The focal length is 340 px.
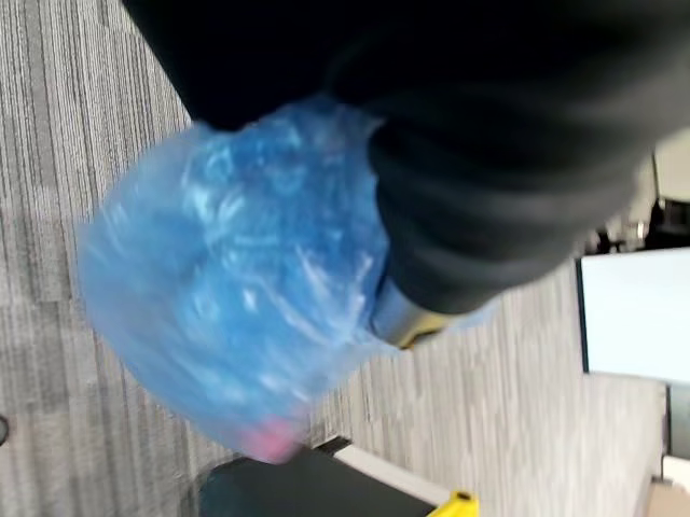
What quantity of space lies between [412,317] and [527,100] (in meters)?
0.049

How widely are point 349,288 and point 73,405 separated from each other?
0.659 metres

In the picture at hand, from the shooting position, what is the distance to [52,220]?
523 mm

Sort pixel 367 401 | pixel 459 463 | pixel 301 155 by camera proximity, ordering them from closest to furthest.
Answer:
pixel 301 155 < pixel 367 401 < pixel 459 463

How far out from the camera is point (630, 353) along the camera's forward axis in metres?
2.216

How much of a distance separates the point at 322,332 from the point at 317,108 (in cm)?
5.6

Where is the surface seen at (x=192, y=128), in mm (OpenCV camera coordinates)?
(-44, -42, 94)

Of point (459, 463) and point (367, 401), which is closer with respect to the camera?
point (367, 401)

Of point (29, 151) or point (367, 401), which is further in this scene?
point (367, 401)

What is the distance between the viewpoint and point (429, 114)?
0.055 meters

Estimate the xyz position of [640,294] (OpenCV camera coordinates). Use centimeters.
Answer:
(185.6, 9.9, 215.2)

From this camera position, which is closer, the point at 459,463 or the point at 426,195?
the point at 426,195

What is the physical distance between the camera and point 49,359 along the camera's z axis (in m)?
0.518

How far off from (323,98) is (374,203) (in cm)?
2.8

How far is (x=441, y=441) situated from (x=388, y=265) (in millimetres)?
1310

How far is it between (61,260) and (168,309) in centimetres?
60.0

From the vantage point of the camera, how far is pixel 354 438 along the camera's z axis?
0.936 meters

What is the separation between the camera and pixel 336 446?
883 mm

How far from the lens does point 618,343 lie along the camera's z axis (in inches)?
89.46

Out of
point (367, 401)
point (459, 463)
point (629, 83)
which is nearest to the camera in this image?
point (629, 83)

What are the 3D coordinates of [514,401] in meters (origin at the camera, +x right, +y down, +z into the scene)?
(0.782, 0.586, 1.615)

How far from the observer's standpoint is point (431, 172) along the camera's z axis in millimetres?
57

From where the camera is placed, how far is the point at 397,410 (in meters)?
1.051
